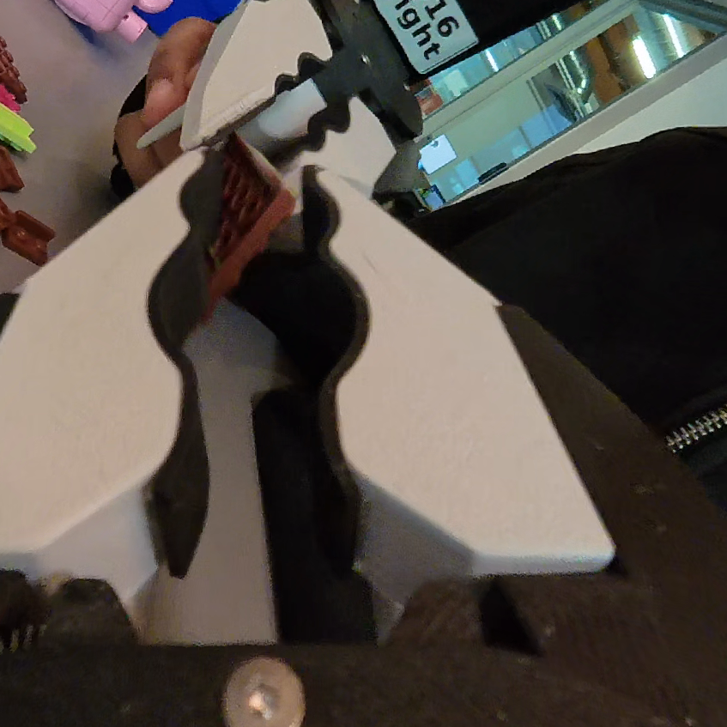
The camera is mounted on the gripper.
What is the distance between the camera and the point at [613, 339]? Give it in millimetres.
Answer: About 316mm.
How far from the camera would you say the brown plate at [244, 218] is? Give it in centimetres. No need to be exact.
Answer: About 14cm.
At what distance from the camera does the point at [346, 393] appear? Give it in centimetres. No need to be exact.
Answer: About 8cm.
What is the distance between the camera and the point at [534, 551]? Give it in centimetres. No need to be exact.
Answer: About 7cm.
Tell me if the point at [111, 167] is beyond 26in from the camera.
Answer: No.
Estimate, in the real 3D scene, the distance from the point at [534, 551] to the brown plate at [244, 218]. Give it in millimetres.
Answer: About 90mm.
